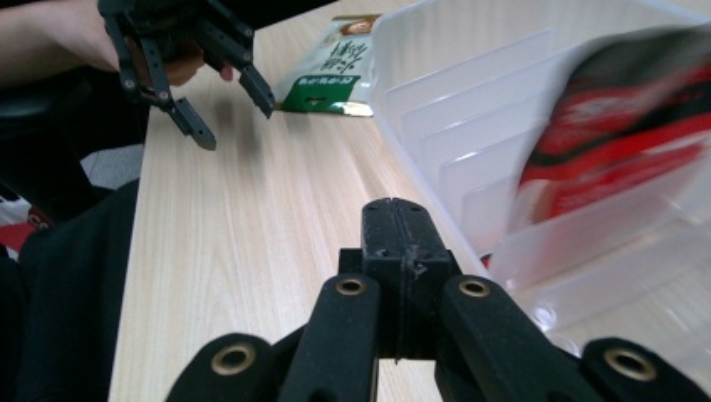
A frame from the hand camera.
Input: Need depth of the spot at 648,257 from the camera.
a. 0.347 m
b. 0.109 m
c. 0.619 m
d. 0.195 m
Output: d.
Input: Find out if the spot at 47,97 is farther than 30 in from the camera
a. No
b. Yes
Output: a.
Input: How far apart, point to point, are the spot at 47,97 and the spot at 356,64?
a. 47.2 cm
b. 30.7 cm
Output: b.
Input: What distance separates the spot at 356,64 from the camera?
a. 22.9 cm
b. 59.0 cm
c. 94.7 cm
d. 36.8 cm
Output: d.
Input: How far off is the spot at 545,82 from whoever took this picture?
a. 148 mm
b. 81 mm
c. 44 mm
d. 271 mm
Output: d.
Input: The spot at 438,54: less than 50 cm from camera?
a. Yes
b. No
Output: a.
